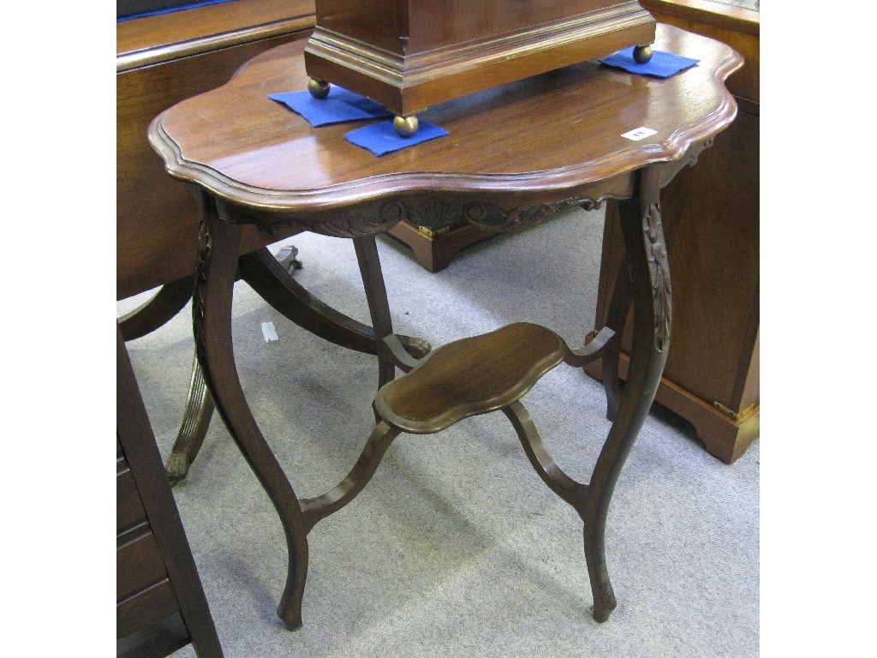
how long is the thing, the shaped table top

0.71 meters.

